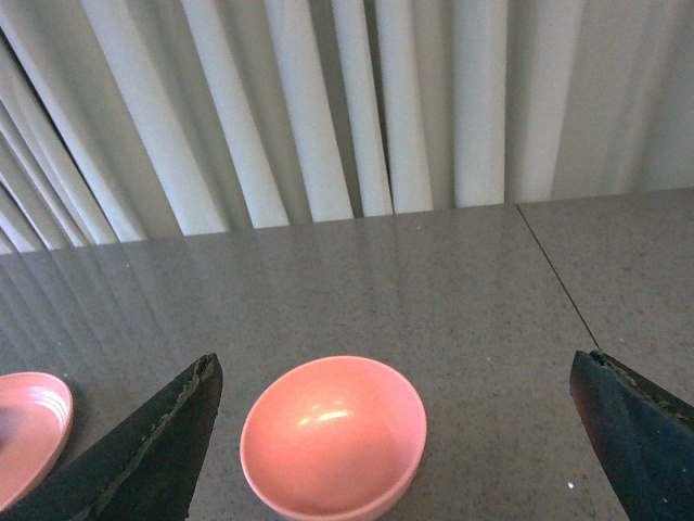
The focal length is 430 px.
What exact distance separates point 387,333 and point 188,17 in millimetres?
469

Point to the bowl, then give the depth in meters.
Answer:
(333, 436), 0.363 meters

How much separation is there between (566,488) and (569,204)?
0.442 metres

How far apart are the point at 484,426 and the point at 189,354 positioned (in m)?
0.316

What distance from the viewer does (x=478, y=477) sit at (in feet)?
1.041

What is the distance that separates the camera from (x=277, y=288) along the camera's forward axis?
56.4cm

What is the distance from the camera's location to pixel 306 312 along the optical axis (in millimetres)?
513

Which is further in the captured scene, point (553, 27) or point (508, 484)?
point (553, 27)

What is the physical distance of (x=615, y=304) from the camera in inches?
17.47

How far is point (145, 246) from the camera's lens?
72.2 cm

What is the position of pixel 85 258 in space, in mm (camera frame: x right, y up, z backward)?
(-438, 12, -716)

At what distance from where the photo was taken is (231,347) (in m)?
0.479

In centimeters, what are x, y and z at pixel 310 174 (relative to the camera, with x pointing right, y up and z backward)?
(-5.7, 14.1, -66.4)

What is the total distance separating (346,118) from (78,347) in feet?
1.514

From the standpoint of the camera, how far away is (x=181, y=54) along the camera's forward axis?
59.8 cm

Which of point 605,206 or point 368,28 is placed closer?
point 368,28

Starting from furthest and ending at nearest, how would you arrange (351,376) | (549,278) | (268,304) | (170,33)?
(170,33)
(268,304)
(549,278)
(351,376)

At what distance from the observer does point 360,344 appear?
45.4 cm
